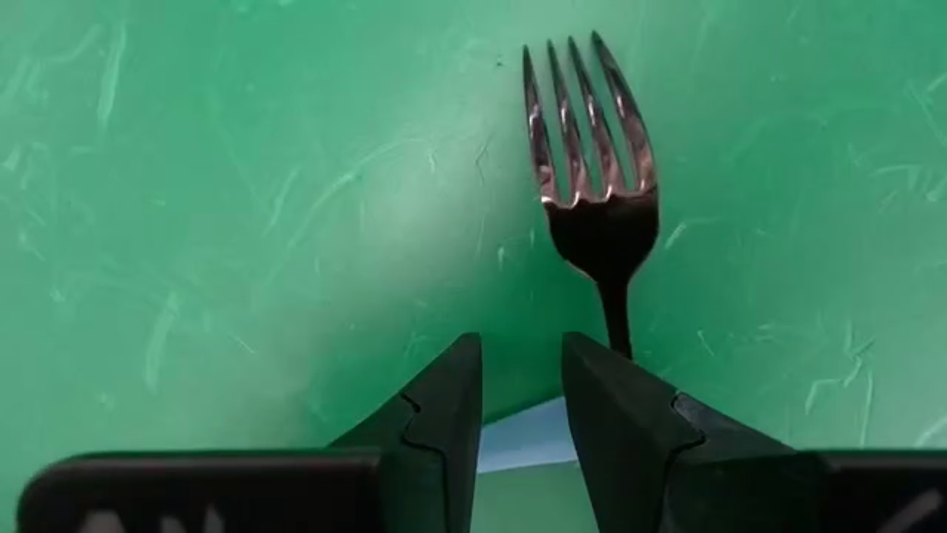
| the fork @ (604,234) side-to-side offset relative to the gripper | right: 1.8 cm |
| forward distance from the jaw tips along the approach axis to the fork @ (604,234) | 0.7 cm |
| Cam view up-or-down from the tool axis for the fork @ (604,234) | up |
